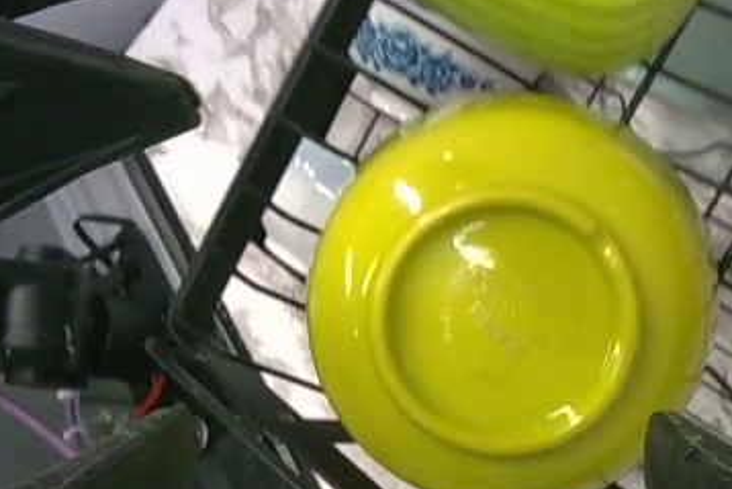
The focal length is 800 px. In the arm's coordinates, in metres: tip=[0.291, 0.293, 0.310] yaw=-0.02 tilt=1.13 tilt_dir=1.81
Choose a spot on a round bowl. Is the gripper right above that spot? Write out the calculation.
Round bowl: at (514, 285)
Spot straight below the gripper: (488, 435)
Error right in the image ≈ 0.009 m
Error up in the image ≈ 0.031 m
Image right, in the arm's axes = (cos(yaw), sin(yaw)) = (cos(-0.02), sin(-0.02)) = (1.000, -0.020)
Image up, in the arm's axes = (-sin(yaw), cos(yaw)) = (0.020, 1.000)
Move = error right * image right + error up * image up = 0.009 * (1.000, -0.020) + 0.031 * (0.020, 1.000) = (0.010, 0.031) m
Target = tip + move = (0.291, 0.293) + (0.010, 0.031) = (0.301, 0.324) m
Length of the move = sqrt(0.010^2 + 0.031^2) = 0.033 m
Lined up (within 0.02 m)? 0.033 >= 0.02, so no
